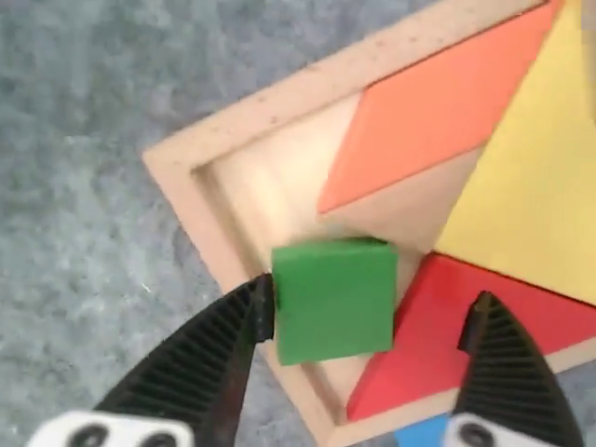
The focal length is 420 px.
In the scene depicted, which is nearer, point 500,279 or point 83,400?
point 500,279

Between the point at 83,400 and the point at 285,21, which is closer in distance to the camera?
the point at 285,21

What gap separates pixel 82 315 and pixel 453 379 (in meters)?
0.129

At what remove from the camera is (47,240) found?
0.134 meters

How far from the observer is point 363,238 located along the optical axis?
0.434ft

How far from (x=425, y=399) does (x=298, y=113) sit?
0.106 metres

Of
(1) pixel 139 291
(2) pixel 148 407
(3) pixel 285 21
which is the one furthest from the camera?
(1) pixel 139 291

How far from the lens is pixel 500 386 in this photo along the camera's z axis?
0.283ft

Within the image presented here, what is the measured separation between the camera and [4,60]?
115mm

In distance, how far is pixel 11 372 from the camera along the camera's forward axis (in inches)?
5.94

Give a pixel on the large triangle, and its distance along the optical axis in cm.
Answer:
(530, 185), 12.2 cm

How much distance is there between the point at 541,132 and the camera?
0.382 feet

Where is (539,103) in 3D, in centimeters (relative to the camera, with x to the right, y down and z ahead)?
(6.3, -3.2, 11.4)

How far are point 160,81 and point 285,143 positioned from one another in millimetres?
39

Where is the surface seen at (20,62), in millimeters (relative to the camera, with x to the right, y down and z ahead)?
(-79, -45, 116)

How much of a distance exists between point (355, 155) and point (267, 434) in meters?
0.115

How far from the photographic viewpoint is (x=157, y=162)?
12.0 cm

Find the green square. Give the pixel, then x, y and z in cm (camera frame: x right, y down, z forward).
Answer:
(331, 299), at (0.8, 2.3, 12.7)

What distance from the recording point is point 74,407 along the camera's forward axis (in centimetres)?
15.7

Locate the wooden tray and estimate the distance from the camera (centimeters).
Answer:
(242, 122), 11.7 centimeters
